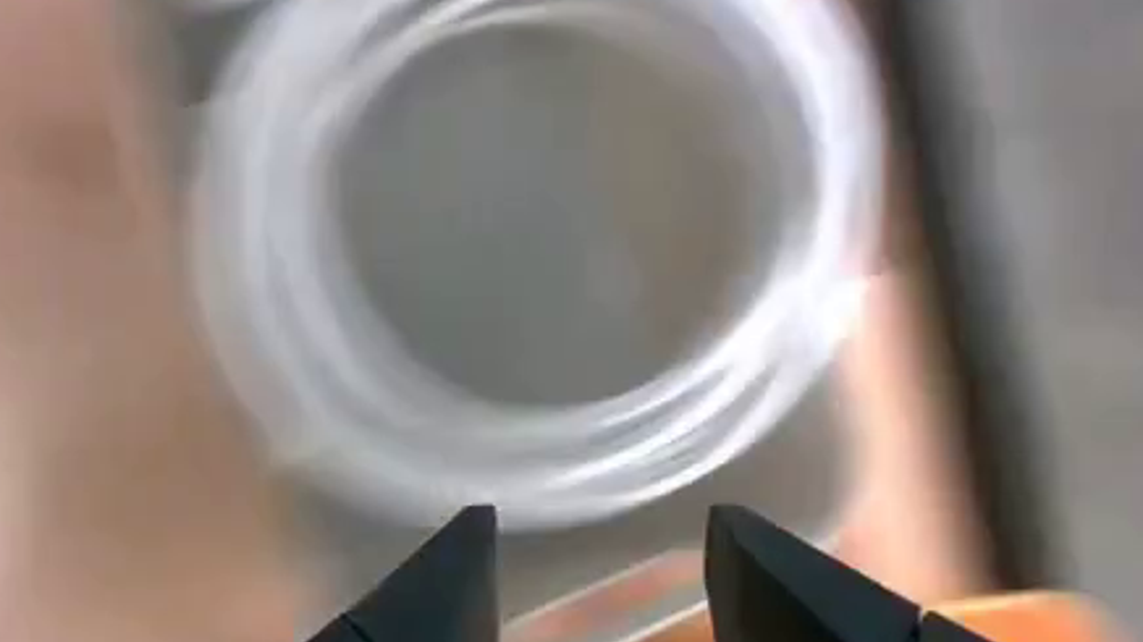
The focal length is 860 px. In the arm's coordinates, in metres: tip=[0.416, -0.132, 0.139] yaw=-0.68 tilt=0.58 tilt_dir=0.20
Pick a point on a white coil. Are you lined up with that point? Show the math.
White coil: at (292, 85)
Where the gripper would land: (386, 511)
Error right in the image ≈ -0.030 m
Error up in the image ≈ 0.111 m
Image right, in the arm's axes = (cos(yaw), sin(yaw)) = (cos(-0.68), sin(-0.68)) = (0.778, -0.629)
Image up, in the arm's axes = (-sin(yaw), cos(yaw)) = (0.629, 0.778)
Move = error right × image right + error up × image up = -0.030 × (0.778, -0.629) + 0.111 × (0.629, 0.778) = (0.046, 0.105) m
New position = tip + move = (0.416, -0.132) + (0.046, 0.105) = (0.462, -0.027) m
Distance to move = √(0.046² + 0.105²) = 0.115 m
Lined up (within 0.02 m)? 0.115 ≥ 0.02, so no
